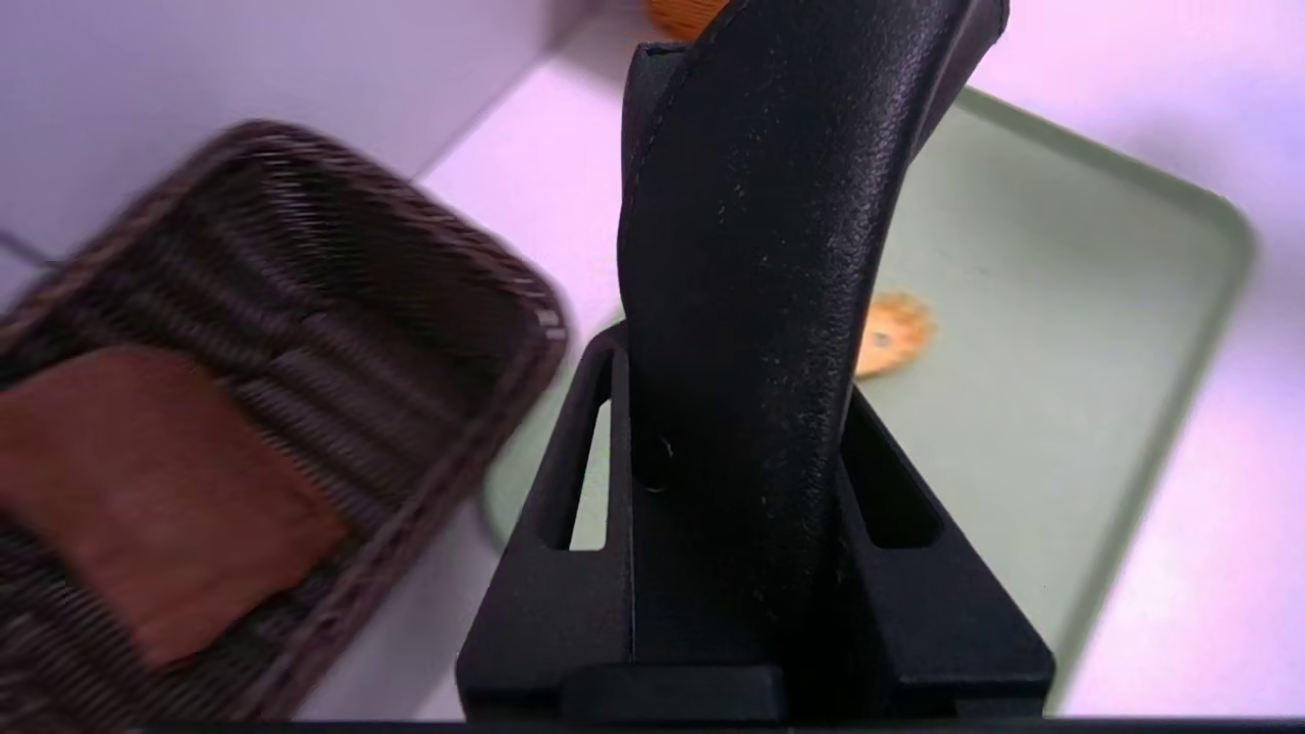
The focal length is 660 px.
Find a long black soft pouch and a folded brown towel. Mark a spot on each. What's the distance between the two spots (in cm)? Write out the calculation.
Long black soft pouch: at (765, 255), depth ≈ 8.0 cm
Folded brown towel: at (163, 488), depth ≈ 25.3 cm
Offset in the image plane ≈ 21.2 cm
Depth offset = 25.3 − 8.0 = 17.3 cm
Distance = √(offset in the image plane² + depth offset²) = √(21.2² + 17.3²) = 27.4 cm
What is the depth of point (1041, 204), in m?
0.387
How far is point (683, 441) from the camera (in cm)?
9.1
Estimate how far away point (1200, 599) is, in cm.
29.7
